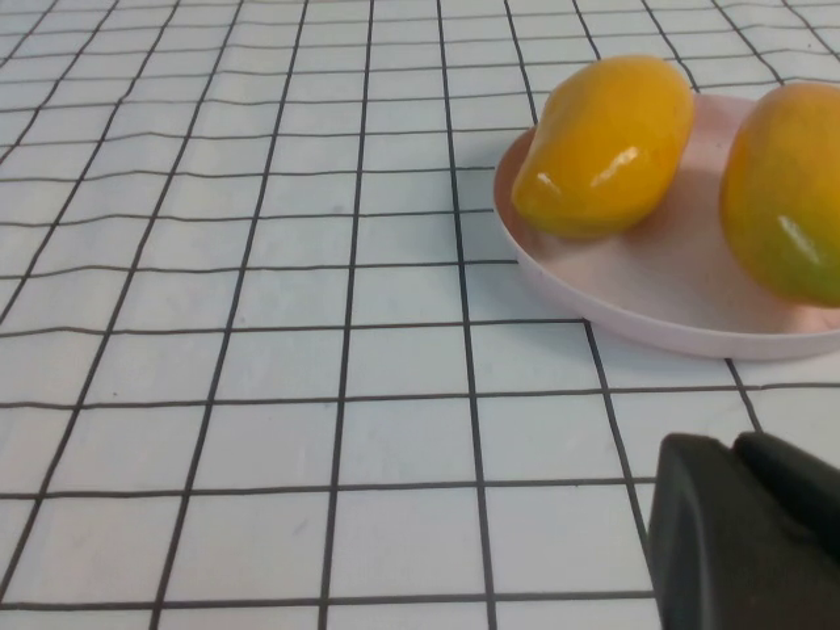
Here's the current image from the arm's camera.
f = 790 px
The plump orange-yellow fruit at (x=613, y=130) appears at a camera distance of 12.6 in.
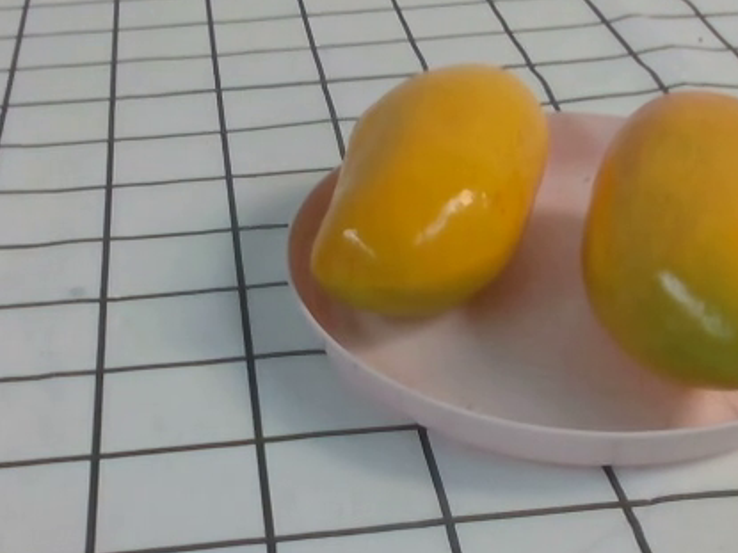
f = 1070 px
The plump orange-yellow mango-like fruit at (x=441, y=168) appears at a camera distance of 12.6 in.
